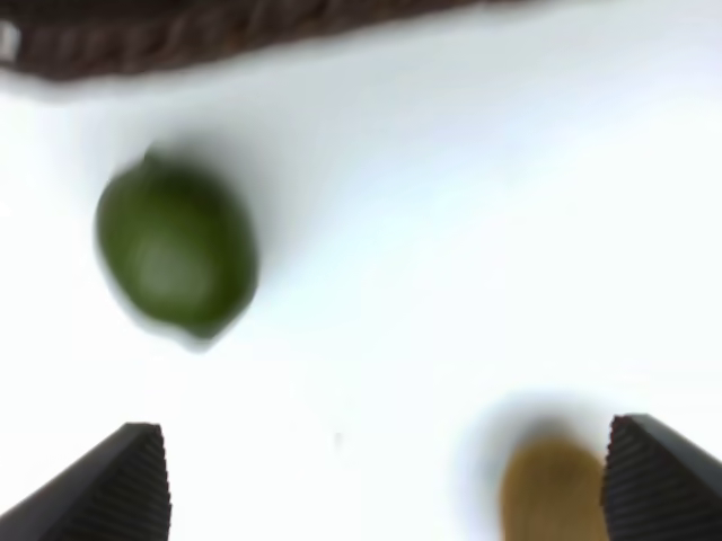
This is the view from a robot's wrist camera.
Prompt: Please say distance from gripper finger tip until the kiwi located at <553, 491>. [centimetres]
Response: 21.2

